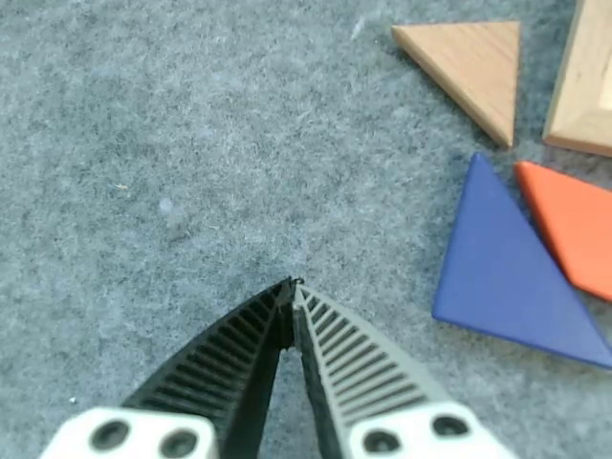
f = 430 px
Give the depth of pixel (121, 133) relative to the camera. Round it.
16 cm
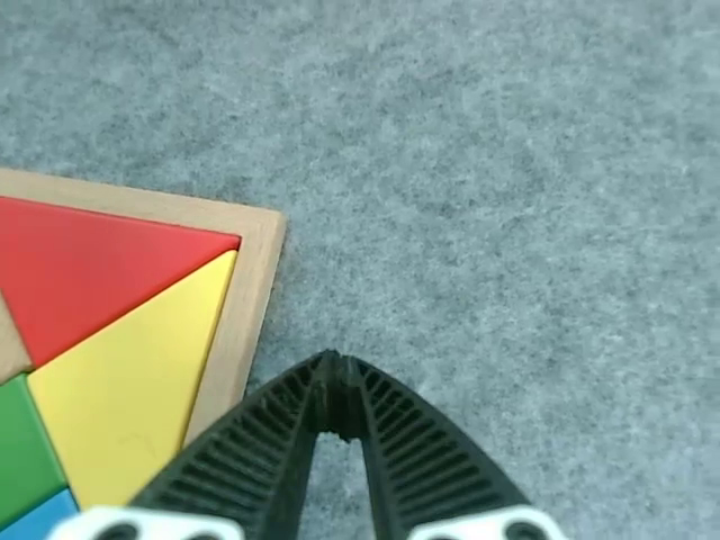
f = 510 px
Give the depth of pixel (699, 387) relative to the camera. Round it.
14 cm
